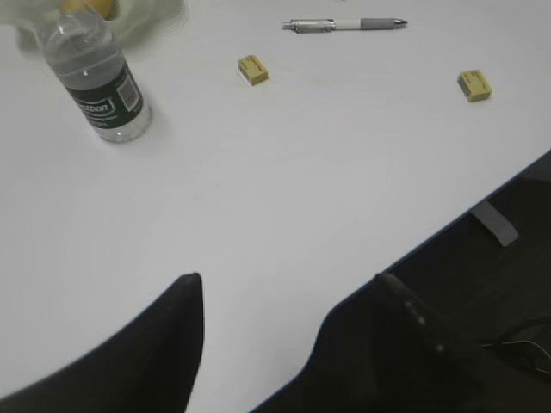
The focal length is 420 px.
Input: Can you confirm the bottle lies to the right of the end effector? Format: JSON
Output: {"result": false}
Input: how far ahead of the gripper tips is the bottle along its axis
Report lengths in metres. Format: JSON
Output: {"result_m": 0.257}
